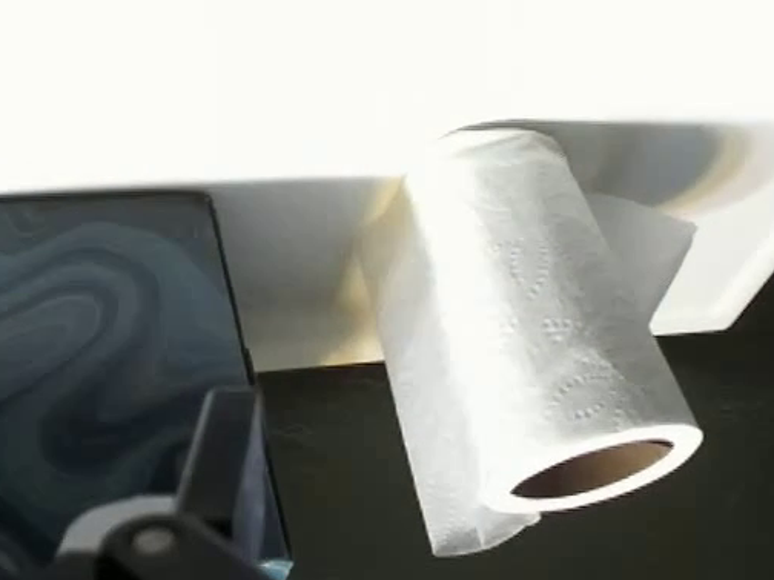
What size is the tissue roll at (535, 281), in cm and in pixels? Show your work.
Actual span ~ 12.1 cm
Edges: (528, 129), (546, 512)
Span in the image = sqrt((546 - 528)**2 + (512 - 129)**2) = 383 px
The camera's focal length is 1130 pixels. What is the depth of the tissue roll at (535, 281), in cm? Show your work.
Depth = focal length * actual span / span in the image = 1130 * 12.1 / 383 = 35.7 cm
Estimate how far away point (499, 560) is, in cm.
45.3
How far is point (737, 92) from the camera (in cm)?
37.9
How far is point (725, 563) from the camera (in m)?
0.471
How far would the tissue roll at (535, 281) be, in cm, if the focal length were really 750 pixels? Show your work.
Depth = focal length * actual span / span in the image = 750 * 12.1 / 383 = 23.7 cm
